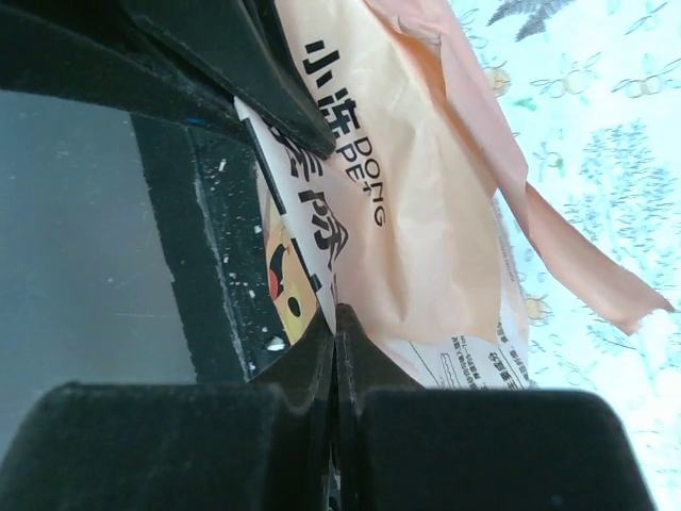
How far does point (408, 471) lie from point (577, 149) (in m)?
0.255

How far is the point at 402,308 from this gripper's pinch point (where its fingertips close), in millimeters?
24

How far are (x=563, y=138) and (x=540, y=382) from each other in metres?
0.148

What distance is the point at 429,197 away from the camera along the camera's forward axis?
0.140m

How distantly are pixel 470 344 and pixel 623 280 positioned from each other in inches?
2.17

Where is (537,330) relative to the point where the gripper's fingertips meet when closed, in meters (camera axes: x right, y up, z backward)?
(0.123, -0.024, -0.107)

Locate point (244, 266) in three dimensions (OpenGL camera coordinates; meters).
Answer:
(-0.077, -0.005, -0.332)

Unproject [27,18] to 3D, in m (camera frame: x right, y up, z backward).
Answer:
(-0.050, 0.038, -0.066)

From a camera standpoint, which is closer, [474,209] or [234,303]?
[474,209]

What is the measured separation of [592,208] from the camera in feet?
0.778

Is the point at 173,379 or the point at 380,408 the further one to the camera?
the point at 173,379

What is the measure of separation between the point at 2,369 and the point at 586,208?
0.595 metres

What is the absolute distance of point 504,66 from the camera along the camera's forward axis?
24.3 cm

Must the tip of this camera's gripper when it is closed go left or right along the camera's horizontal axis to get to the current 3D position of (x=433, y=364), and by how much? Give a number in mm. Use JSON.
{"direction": "right", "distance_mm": 36}

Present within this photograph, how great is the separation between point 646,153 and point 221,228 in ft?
0.935

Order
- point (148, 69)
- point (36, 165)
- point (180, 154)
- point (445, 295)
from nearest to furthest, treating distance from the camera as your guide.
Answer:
1. point (148, 69)
2. point (445, 295)
3. point (180, 154)
4. point (36, 165)

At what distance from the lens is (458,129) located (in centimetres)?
13.1

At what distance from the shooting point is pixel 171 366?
1.224 ft

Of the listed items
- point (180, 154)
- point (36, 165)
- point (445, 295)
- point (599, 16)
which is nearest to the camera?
point (445, 295)

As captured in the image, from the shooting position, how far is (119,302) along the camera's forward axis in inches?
15.20

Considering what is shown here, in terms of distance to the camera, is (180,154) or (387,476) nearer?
(387,476)

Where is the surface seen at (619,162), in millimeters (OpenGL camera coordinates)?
(155, 54, -229)

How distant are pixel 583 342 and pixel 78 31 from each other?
275mm

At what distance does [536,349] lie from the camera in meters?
0.258

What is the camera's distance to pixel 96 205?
0.379 meters

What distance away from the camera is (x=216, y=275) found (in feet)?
1.118

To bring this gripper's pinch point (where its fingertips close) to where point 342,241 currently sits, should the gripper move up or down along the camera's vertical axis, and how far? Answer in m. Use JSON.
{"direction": "up", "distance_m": 0.025}
